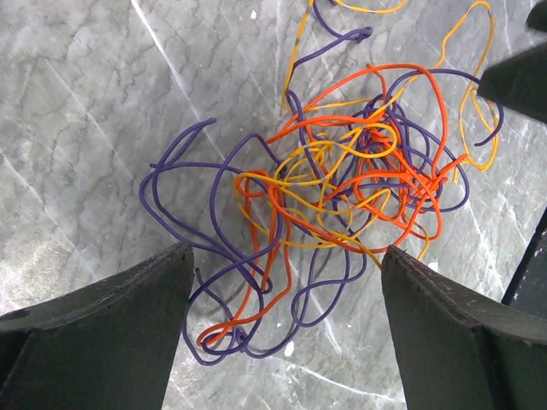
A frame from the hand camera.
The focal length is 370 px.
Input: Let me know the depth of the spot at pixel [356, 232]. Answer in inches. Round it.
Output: 8
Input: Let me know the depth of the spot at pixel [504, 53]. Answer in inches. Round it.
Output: 10
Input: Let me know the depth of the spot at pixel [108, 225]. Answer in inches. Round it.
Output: 6
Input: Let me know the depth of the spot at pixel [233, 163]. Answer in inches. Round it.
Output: 7
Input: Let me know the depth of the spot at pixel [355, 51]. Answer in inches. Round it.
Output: 8
